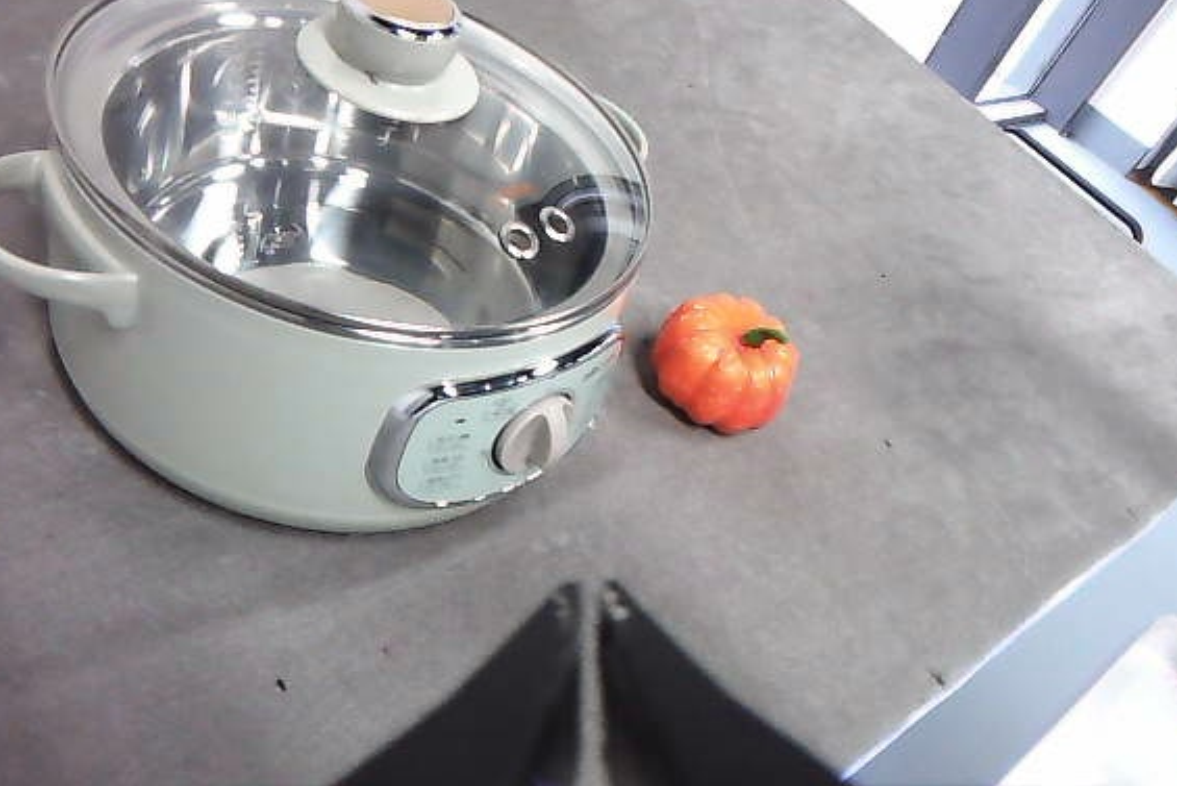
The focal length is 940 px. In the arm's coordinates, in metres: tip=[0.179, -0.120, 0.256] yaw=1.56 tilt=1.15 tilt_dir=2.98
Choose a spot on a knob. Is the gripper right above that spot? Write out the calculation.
Knob: pixel (536, 436)
Spot straight below the gripper: below the picture
Gap right in the picture ≈ 0.030 m
Gap up in the picture ≈ 0.187 m
Picture right, in the arm's axes = (cos(yaw), sin(yaw)) = (cos(1.56), sin(1.56)) = (0.011, 1.000)
Picture up, in the arm's axes = (-sin(yaw), cos(yaw)) = (-1.000, 0.011)
Move = gap right · picture right + gap up · picture up = 0.030 · (0.011, 1.000) + 0.187 · (-1.000, 0.011) = (-0.187, 0.032) m
New position = tip + move = (0.179, -0.120) + (-0.187, 0.032) = (-0.008, -0.088) m
Length of the move = √((-0.187)² + 0.032²) = 0.190 m
Lined up (within 0.02 m)? 0.190 ≥ 0.02, so no
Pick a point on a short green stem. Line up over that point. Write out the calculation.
Short green stem: pixel (757, 336)
Spot straight below the gripper: below the picture
Gap right in the picture ≈ 0.158 m
Gap up in the picture ≈ 0.320 m
Picture right, in the arm's axes = (cos(yaw), sin(yaw)) = (cos(1.56), sin(1.56)) = (0.011, 1.000)
Picture up, in the arm's axes = (-sin(yaw), cos(yaw)) = (-1.000, 0.011)
Move = gap right · picture right + gap up · picture up = 0.158 · (0.011, 1.000) + 0.320 · (-1.000, 0.011) = (-0.318, 0.162) m
New position = tip + move = (0.179, -0.120) + (-0.318, 0.162) = (-0.139, 0.042) m
Length of the move = √((-0.318)² + 0.162²) = 0.357 m
Lined up to begin with (within 0.02 m)? 0.357 ≥ 0.02, so no
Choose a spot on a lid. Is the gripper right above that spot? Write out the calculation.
Lid: pixel (336, 207)
Spot straight below the gripper: below the picture
Gap right in the picture ≈ -0.074 m
Gap up in the picture ≈ 0.345 m
Picture right, in the arm's axes = (cos(yaw), sin(yaw)) = (cos(1.56), sin(1.56)) = (0.011, 1.000)
Picture up, in the arm's axes = (-sin(yaw), cos(yaw)) = (-1.000, 0.011)
Move = gap right · picture right + gap up · picture up = -0.074 · (0.011, 1.000) + 0.345 · (-1.000, 0.011) = (-0.346, -0.070) m
New position = tip + move = (0.179, -0.120) + (-0.346, -0.070) = (-0.167, -0.190) m
Length of the move = √((-0.346)² + (-0.070)²) = 0.353 m
Lined up (within 0.02 m)? 0.353 ≥ 0.02, so no
